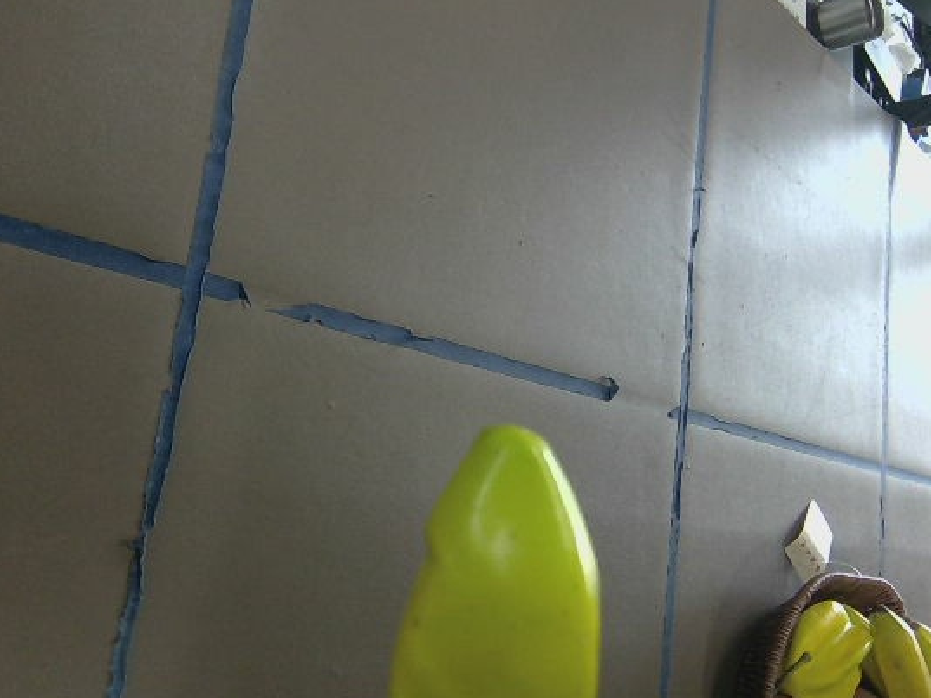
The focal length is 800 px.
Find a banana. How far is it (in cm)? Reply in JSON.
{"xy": [898, 657], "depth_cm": 61.9}
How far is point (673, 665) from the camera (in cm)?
56.6
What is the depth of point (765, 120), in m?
0.704
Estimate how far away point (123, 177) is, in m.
0.326
